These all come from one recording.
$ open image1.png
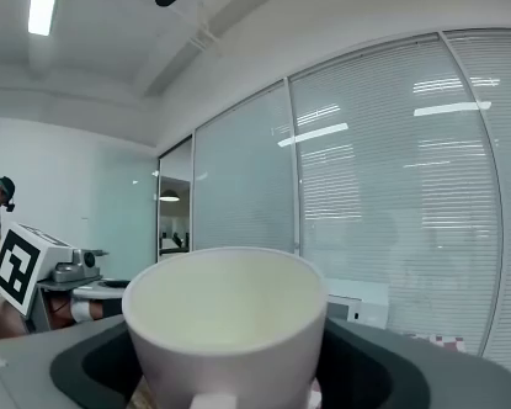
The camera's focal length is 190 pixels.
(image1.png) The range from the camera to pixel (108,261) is 1.93 m.
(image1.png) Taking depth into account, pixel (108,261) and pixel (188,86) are 2.58 m apart.
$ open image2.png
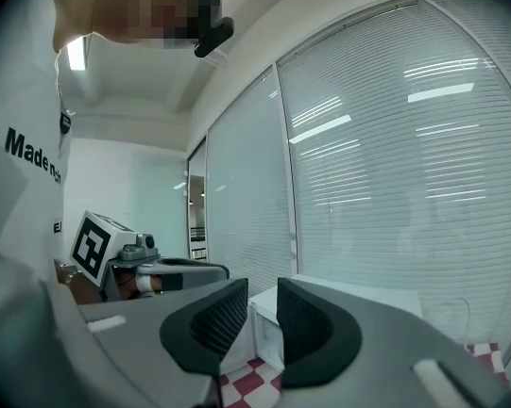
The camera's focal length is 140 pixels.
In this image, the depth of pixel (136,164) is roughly 1.98 m.
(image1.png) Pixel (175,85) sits 2.52 m from the camera.
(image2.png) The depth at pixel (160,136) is 2.28 m.
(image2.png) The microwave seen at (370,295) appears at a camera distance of 0.32 m.
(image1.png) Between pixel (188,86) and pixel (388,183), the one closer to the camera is pixel (388,183).
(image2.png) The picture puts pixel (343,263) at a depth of 0.47 m.
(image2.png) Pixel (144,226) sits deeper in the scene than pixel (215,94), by 0.29 m.
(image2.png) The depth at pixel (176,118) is 2.46 m.
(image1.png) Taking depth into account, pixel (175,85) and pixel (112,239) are 2.46 m apart.
